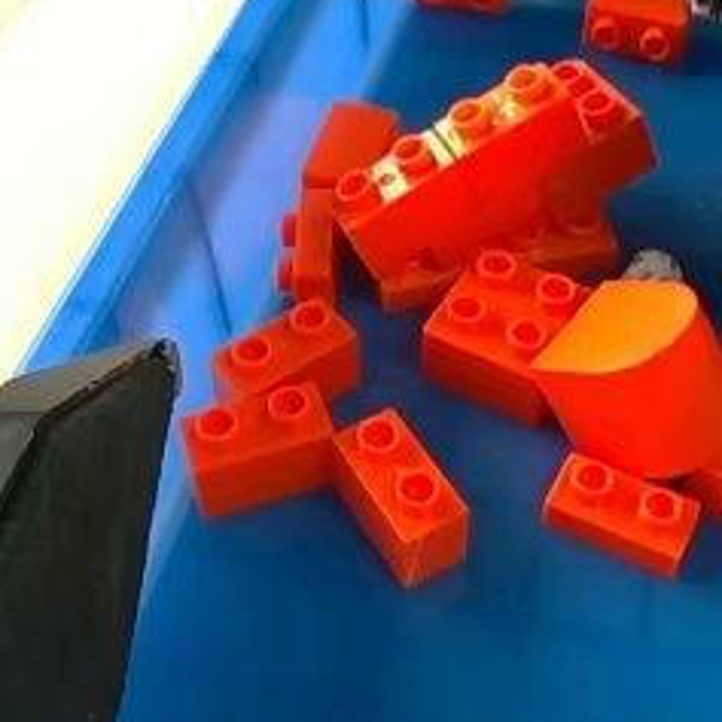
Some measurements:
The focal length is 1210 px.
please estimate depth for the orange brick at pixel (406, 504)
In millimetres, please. 224 millimetres.
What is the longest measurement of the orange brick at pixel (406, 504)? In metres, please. 0.032 metres.
